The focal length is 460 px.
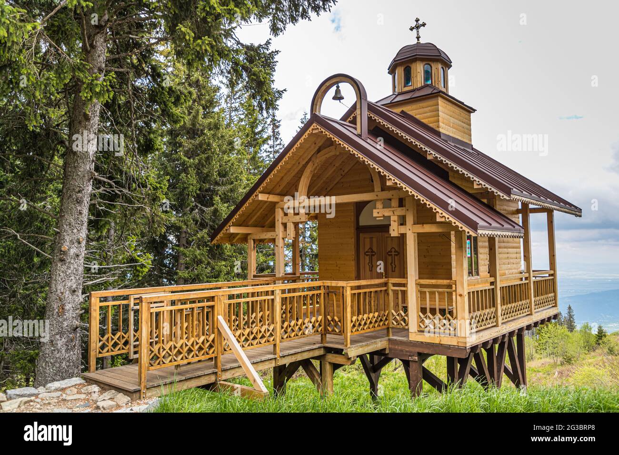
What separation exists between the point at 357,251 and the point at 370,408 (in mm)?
5894

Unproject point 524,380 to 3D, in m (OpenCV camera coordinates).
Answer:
(6.08, 4.32, 12.95)

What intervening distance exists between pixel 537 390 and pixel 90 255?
10.1 metres

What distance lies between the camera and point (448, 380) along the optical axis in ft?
32.5

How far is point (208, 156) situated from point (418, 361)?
1203cm

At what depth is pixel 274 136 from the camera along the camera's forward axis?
30.6 m

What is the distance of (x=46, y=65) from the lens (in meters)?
7.70

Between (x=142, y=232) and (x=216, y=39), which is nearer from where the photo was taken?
(x=216, y=39)

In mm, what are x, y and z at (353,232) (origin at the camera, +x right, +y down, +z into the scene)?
(1128, 140, 11727)

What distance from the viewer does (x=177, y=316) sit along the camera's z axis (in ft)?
21.7

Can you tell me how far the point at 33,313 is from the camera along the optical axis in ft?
43.3

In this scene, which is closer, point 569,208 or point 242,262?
point 569,208

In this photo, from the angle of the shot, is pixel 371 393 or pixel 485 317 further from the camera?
pixel 371 393

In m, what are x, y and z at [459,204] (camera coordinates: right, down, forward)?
(2.66, -0.40, 8.11)

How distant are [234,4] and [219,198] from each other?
1058 cm

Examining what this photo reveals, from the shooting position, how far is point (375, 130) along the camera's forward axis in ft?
39.3

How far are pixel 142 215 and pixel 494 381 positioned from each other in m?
9.22

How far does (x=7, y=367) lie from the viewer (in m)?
16.8

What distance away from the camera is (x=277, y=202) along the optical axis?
10.6 metres

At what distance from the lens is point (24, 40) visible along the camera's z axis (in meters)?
6.76

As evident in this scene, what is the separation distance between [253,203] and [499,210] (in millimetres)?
6675
